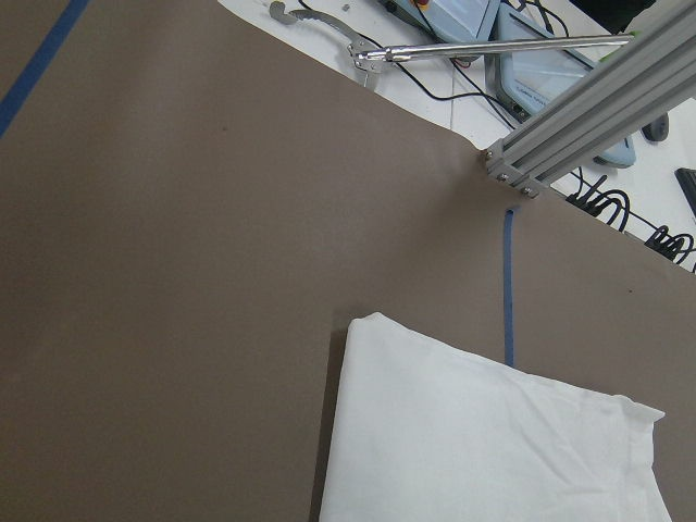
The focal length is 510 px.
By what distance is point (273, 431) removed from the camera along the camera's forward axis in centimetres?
30.0

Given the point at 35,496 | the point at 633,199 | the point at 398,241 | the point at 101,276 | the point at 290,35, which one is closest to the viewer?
the point at 35,496

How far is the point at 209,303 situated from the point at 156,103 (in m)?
0.147

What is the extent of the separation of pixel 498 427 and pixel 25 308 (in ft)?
1.070

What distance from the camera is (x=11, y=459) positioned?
234 millimetres

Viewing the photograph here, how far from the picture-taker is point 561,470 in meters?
0.404

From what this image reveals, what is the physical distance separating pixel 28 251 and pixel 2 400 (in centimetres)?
7.9

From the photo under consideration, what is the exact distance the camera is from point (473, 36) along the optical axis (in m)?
0.746

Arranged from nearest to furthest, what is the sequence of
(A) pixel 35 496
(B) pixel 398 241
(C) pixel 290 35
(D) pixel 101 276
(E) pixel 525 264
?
(A) pixel 35 496 → (D) pixel 101 276 → (B) pixel 398 241 → (E) pixel 525 264 → (C) pixel 290 35

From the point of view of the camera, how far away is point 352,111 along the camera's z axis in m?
0.443

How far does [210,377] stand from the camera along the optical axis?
29.4 cm

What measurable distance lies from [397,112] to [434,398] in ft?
0.861

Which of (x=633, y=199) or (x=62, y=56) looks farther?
(x=633, y=199)

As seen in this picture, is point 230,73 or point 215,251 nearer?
point 215,251

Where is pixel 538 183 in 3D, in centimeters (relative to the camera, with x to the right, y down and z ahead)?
(18.8, -8.0, 49.9)

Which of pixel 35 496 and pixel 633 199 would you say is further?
pixel 633 199

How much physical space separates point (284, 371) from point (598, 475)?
0.955 ft

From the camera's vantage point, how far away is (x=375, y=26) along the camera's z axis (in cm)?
68.8

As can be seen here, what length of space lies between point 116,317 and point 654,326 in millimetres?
541

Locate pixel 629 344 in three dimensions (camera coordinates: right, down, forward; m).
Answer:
(0.288, 0.082, 0.519)

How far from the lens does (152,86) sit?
0.351 metres

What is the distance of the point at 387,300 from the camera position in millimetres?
382

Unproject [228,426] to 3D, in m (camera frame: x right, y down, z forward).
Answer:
(-0.068, 0.093, 0.289)
